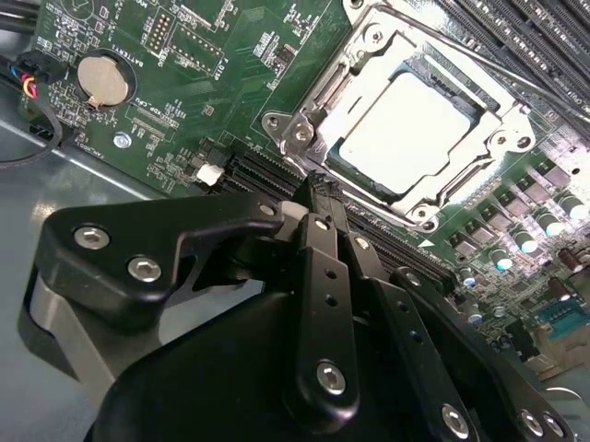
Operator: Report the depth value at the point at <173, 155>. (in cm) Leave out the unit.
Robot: 17.0
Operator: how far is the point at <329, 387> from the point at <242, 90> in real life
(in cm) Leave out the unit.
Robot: 12.4
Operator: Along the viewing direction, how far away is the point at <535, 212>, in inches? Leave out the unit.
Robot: 7.0
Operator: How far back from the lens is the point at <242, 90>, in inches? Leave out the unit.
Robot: 5.9
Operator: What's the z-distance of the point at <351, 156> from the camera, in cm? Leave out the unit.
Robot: 15.7
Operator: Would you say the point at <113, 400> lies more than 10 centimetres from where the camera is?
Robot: No
